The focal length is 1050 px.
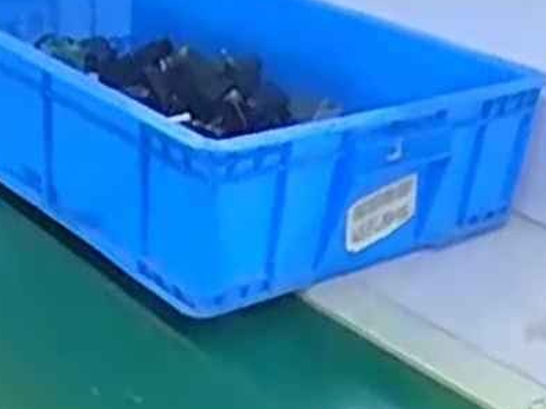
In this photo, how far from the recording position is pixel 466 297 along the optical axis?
886 millimetres

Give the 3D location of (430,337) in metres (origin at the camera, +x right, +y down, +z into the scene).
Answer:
(0.124, 0.106, 0.836)

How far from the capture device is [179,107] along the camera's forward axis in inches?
43.56

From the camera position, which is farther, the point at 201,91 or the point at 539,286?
the point at 201,91

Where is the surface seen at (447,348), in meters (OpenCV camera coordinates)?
(0.134, 0.112, 0.817)

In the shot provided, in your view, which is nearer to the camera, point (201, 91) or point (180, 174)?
point (180, 174)

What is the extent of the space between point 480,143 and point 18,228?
54.4cm

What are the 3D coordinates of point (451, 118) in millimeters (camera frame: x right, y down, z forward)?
(148, -72, 896)

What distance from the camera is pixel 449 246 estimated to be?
95.6cm

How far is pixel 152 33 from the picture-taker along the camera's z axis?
1.39 m

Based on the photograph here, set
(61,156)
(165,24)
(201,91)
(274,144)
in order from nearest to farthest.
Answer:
(274,144), (61,156), (201,91), (165,24)

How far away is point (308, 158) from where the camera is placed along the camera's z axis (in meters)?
0.80

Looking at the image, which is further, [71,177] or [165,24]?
[165,24]

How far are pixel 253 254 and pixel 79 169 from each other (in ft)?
0.60

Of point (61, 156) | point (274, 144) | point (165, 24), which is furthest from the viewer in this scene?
point (165, 24)

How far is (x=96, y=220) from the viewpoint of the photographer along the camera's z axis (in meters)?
0.86

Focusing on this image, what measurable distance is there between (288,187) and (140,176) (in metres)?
0.12

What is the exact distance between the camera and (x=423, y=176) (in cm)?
89.8

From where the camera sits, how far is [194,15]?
1411 mm

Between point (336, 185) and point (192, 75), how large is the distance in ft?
1.13

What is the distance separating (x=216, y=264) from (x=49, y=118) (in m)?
0.24

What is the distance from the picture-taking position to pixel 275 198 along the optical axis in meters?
0.79

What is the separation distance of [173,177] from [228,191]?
2.10 inches
